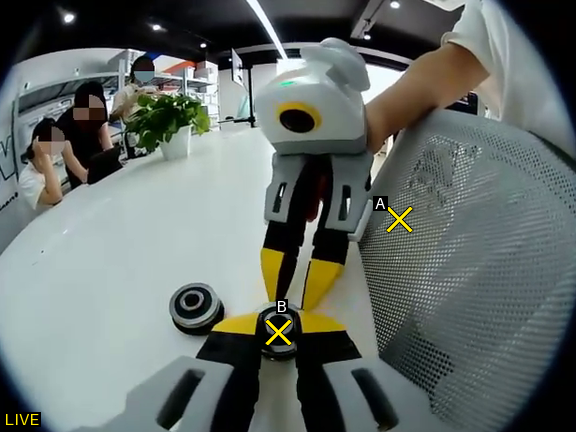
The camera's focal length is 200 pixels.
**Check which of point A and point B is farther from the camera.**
Point A.

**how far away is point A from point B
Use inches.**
6.5 in.

